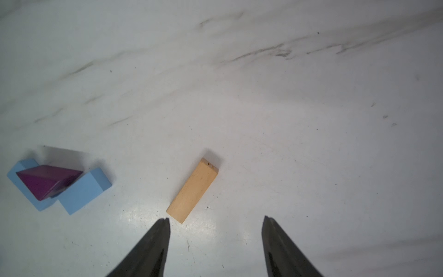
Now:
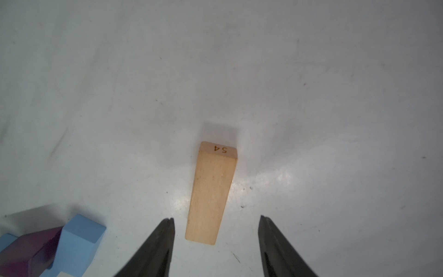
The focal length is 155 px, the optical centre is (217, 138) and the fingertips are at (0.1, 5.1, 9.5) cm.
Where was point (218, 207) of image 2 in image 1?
[196, 197]
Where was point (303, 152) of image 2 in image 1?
[251, 187]
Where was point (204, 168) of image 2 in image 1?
[199, 170]
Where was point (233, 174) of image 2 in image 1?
[212, 181]
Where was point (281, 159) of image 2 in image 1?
[239, 186]
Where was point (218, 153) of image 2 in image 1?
[209, 166]
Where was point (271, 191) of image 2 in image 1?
[227, 204]
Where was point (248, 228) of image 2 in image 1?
[206, 224]
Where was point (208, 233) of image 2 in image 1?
[181, 213]
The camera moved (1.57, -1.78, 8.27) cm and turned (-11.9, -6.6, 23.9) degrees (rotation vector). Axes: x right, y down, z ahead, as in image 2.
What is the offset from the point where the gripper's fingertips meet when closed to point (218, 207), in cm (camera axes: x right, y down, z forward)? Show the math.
Same point in image 1: (196, 197)
Lens distortion: small
Without the rotation = (196, 197) rotated by (11.9, 6.6, -23.9) degrees = (232, 163)
Parallax in y = 163 - 207 = -44 px
Pixels from centre = 163 - 138 = 25 px
Depth = (focal length * move down - pixels from centre * move ahead) / parallax = (155 * (-1.78) - 25 * 8.27) / (-44) = (-275.9 - 206.75) / (-44) = -482.65 / (-44) = 11.0 cm
Right of the camera ≈ 0.1 cm
Down from the camera ≈ 4.5 cm
From the fingertips = (right, down, depth) - fingertips = (0.1, 4.5, 11.0) - (0.1, 5.1, 9.5) = (0.0, -0.6, 1.5) cm
Between the fingers? no
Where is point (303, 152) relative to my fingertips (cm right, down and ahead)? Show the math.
Same point in image 1: (251, 187)
Lens distortion: small
Without the rotation = (251, 187) rotated by (11.9, 6.6, -23.9) degrees = (279, 134)
Parallax in x = 279 - 303 = -24 px
Pixels from centre = 279 - 217 = 62 px
Depth = (focal length * move right - pixels from centre * move ahead) / parallax = (155 * 1.57 - 62 * 8.27) / (-24) = (243.35 - 512.74) / (-24) = -269.39 / (-24) = 11.2 cm
Right of the camera = (x - centre x) * depth / focal length = (303 - 217) * 11.2 / 155 = 6.2 cm
Down from the camera = (y - centre y) * depth / focal length = (152 - 138) * 11.2 / 155 = 1.0 cm
From the fingertips = (right, down, depth) - fingertips = (6.2, 1.0, 11.2) - (0.1, 5.1, 9.5) = (6.1, -4.1, 1.7) cm
Between the fingers? no
